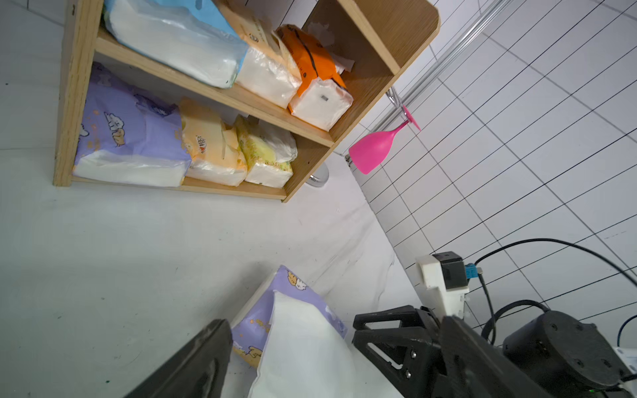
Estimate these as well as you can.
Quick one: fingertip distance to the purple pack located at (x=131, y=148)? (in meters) About 0.284 meters.
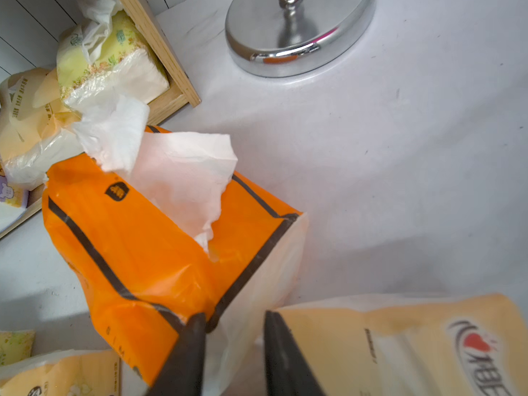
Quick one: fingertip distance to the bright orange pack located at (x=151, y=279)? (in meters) About 0.038 meters.
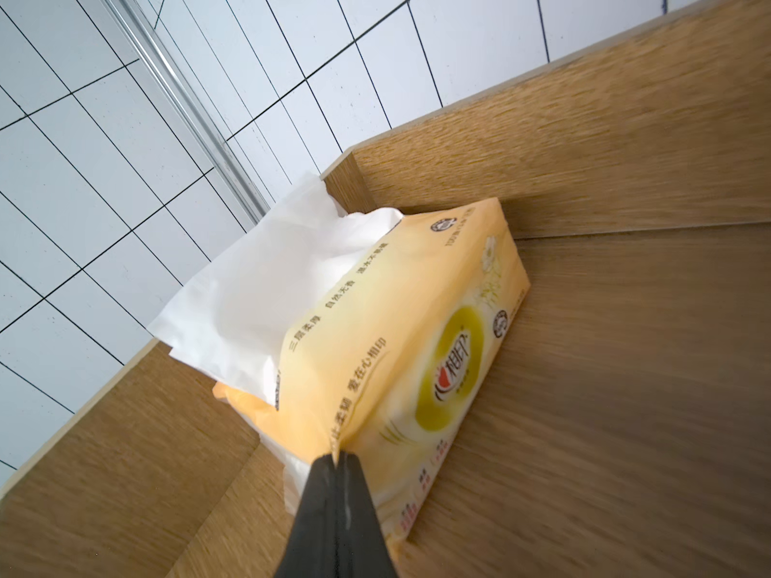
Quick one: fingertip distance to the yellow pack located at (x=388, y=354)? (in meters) About 0.035 meters.
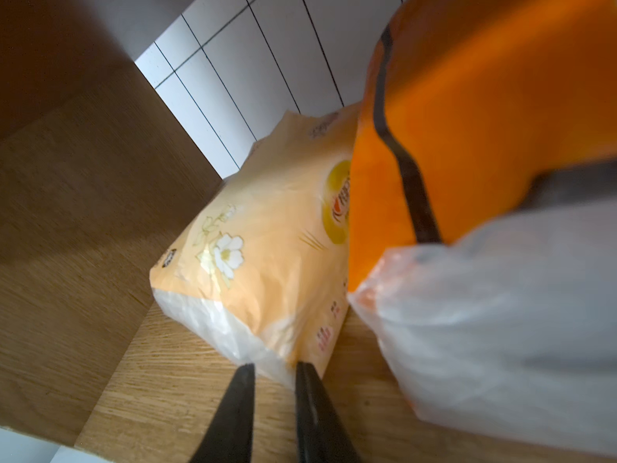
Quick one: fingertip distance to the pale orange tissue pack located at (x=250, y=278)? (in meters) About 0.035 meters.
